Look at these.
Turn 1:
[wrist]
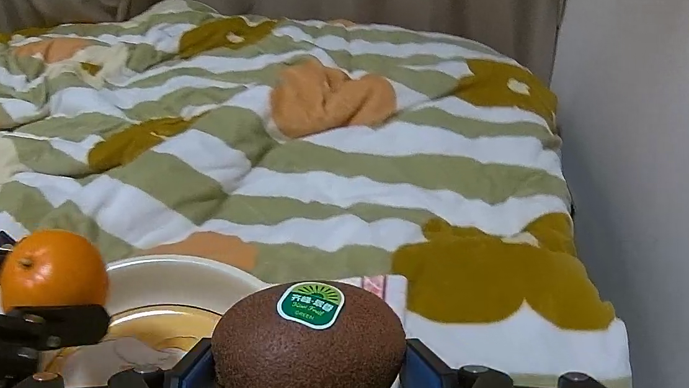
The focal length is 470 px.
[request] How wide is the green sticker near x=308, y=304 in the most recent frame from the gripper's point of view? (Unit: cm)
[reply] 1.7 cm.
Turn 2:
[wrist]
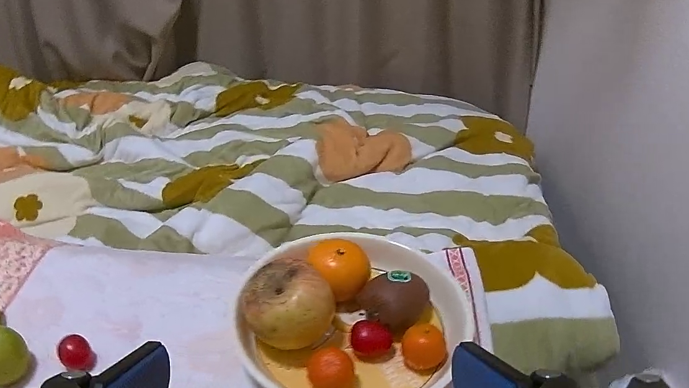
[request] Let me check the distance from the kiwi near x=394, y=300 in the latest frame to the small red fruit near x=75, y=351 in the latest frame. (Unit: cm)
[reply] 27.0 cm.
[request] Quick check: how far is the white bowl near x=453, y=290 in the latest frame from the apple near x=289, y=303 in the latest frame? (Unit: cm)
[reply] 15.0 cm.
